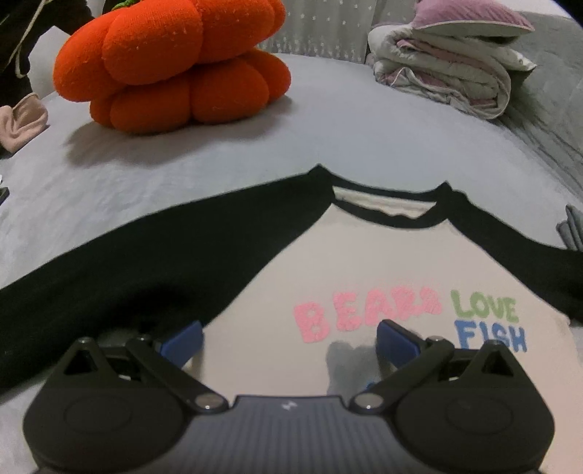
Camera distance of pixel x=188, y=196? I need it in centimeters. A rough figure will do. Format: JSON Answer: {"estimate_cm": 24}
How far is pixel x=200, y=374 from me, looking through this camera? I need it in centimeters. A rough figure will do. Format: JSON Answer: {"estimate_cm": 14}
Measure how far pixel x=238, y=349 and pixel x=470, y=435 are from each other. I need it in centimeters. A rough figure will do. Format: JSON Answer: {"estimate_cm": 13}
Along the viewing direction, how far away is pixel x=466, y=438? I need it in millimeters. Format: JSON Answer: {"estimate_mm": 39}
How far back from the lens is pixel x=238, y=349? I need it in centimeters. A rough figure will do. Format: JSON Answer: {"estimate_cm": 15}
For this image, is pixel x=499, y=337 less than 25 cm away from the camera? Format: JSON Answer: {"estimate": true}
